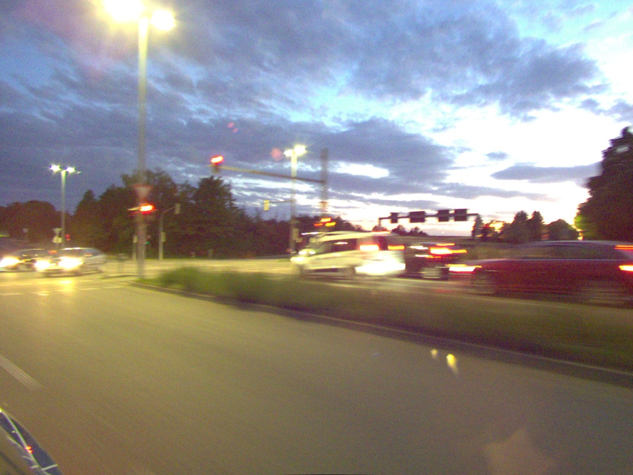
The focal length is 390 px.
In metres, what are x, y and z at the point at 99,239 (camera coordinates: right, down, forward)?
(-36.06, 0.36, 66.85)

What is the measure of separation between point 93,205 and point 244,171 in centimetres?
5411

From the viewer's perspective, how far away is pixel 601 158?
3528cm

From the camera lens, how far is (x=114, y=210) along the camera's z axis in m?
67.6

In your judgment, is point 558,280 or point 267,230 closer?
point 558,280

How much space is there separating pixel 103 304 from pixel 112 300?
3.28 feet

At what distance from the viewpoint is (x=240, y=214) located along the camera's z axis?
233ft

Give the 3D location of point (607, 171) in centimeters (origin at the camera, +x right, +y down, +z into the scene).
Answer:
(2602, -570, 3432)

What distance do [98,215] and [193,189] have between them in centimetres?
1700

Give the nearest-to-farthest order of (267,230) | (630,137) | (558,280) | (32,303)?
(558,280), (32,303), (630,137), (267,230)

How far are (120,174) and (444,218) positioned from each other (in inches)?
2194

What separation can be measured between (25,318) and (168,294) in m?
3.97

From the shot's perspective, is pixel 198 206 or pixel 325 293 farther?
pixel 198 206

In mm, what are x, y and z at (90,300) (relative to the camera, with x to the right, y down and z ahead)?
(-6242, 1696, 11142)

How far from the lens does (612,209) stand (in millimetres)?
29933

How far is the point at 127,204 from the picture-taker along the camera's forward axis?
6515 centimetres

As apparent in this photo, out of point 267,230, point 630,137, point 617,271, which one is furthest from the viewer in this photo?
point 267,230

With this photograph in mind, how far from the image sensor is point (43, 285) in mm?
16256

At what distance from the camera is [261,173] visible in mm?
24014

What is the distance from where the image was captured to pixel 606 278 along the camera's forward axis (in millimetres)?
8340

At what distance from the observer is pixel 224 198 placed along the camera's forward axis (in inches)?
2474

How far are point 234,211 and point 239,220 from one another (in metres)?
2.83

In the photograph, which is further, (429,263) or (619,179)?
(619,179)
